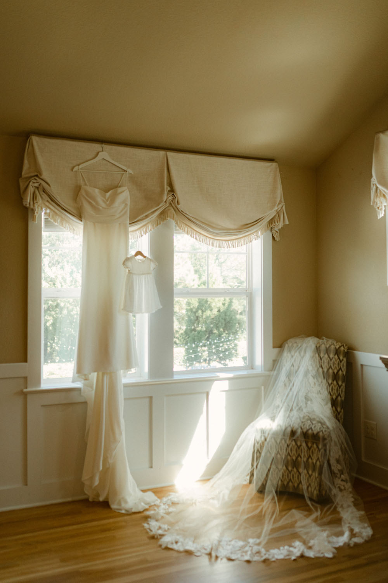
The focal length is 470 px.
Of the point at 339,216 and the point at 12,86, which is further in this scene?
the point at 339,216

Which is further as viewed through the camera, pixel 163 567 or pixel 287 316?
pixel 287 316

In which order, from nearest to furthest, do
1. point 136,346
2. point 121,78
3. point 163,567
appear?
point 163,567
point 121,78
point 136,346

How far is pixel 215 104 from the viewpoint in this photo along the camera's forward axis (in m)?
3.21

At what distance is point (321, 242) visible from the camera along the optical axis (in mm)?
4059

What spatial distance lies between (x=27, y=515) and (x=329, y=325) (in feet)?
8.77

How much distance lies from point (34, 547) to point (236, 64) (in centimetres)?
306

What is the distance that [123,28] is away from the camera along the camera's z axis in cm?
254

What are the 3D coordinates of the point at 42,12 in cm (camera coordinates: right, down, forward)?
(-77, -142, 239)

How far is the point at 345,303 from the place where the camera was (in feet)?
12.5

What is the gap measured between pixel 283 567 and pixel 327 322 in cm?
208

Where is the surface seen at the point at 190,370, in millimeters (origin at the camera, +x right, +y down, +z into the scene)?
(-26, 628, 3729)

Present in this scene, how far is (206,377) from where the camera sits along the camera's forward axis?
3.63 meters

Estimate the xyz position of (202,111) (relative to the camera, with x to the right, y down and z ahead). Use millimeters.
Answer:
(58, -1247, 3252)

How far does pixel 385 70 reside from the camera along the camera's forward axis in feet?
10.2

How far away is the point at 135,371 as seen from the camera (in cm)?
358

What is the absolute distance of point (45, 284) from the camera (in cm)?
335

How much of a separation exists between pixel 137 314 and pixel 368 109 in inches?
90.4

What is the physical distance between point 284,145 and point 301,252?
0.90 metres

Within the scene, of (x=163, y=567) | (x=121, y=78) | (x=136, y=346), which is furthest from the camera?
(x=136, y=346)

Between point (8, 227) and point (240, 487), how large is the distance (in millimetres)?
2353

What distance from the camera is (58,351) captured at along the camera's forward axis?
3377 millimetres
